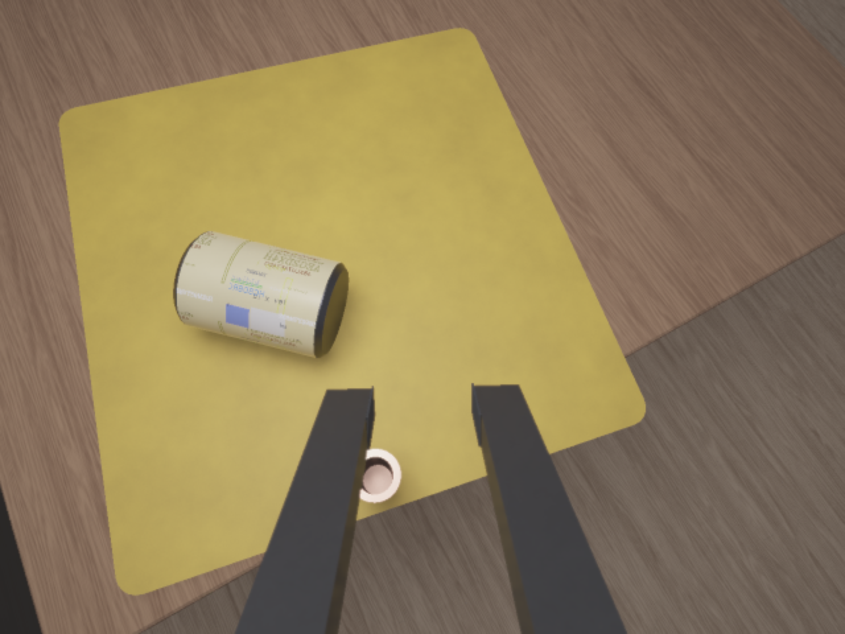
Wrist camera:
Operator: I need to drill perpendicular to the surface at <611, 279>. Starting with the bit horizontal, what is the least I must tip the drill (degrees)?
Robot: 90
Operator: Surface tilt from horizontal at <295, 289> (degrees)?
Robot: 6
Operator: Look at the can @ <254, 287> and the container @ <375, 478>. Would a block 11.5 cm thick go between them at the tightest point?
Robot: no
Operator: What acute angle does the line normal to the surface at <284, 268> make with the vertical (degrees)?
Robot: 17
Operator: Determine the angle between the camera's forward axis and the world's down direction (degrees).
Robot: 20
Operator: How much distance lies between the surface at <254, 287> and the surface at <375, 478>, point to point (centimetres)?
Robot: 16.5
